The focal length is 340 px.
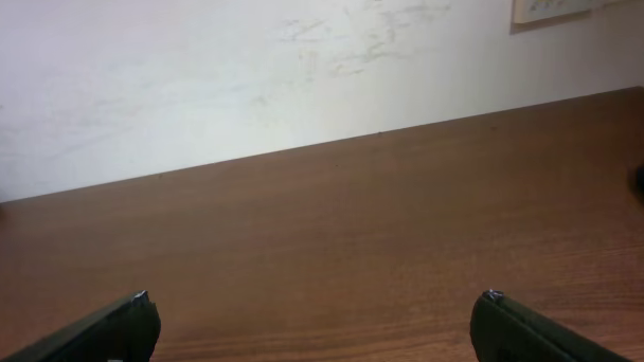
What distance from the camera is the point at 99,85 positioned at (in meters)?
0.560

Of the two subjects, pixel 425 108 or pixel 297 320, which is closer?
pixel 297 320

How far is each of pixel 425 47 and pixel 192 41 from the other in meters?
0.371

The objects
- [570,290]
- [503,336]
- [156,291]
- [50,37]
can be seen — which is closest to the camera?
[503,336]

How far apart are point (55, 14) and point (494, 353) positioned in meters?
0.683

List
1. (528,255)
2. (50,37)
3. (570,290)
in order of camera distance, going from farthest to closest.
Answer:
1. (50,37)
2. (528,255)
3. (570,290)

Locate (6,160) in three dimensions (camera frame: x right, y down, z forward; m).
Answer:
(-0.587, -0.039, 0.618)

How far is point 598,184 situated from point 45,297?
0.649 metres

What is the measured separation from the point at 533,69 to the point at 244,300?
579 millimetres

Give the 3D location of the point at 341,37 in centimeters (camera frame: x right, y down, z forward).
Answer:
(3.1, -22.6, 54.3)

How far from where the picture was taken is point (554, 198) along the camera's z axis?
38.5cm

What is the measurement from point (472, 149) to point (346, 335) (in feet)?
1.159

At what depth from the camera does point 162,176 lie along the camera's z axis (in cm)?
63.1

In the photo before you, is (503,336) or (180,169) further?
(180,169)

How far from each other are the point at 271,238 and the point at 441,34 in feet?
1.357

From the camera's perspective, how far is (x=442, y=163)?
492 mm

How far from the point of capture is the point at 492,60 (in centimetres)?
56.9

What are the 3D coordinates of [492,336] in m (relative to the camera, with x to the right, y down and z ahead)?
(0.042, 0.039, 0.086)

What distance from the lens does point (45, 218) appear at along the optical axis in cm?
56.6

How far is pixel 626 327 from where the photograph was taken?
249mm

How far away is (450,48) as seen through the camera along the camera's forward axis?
55.7 centimetres

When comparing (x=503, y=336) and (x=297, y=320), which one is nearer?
(x=503, y=336)

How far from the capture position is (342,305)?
0.308 meters
